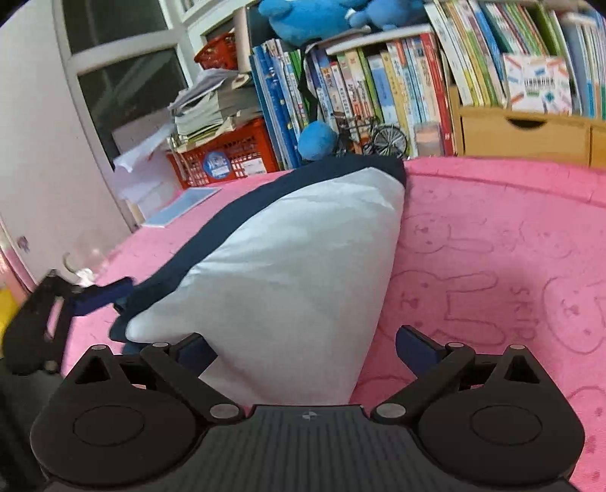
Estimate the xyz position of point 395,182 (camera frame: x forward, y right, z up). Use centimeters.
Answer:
(30.8, 9.9, 9.1)

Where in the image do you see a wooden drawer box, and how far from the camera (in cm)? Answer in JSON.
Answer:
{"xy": [523, 133], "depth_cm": 31.1}

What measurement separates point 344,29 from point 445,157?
0.976 ft

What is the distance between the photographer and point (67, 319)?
13.6 centimetres

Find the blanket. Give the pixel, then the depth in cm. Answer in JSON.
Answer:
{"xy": [492, 246], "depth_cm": 22.4}

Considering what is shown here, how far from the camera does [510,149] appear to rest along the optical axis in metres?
0.337

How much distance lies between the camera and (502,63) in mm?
290

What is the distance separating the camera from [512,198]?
0.905ft

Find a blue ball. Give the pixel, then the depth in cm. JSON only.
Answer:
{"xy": [316, 140], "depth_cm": 48.3}

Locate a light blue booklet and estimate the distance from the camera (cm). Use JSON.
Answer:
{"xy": [182, 206], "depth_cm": 63.3}

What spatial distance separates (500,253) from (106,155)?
32.78 inches

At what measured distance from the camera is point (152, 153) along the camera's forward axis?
0.668 meters

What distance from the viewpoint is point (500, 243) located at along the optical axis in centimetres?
22.3

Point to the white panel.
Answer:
[295,265]

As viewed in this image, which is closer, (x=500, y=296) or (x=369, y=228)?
(x=500, y=296)

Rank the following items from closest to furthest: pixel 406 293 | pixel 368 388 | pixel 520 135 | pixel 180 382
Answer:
1. pixel 180 382
2. pixel 368 388
3. pixel 406 293
4. pixel 520 135

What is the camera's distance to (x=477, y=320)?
6.74 inches

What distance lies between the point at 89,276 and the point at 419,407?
0.612 meters

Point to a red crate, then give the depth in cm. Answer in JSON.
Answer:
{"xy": [231, 155], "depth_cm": 61.0}

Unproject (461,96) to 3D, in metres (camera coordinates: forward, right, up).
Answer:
(0.386, 0.269, 0.292)

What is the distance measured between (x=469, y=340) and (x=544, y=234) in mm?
158

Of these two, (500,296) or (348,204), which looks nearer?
(500,296)

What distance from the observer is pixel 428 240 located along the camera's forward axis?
10.26 inches
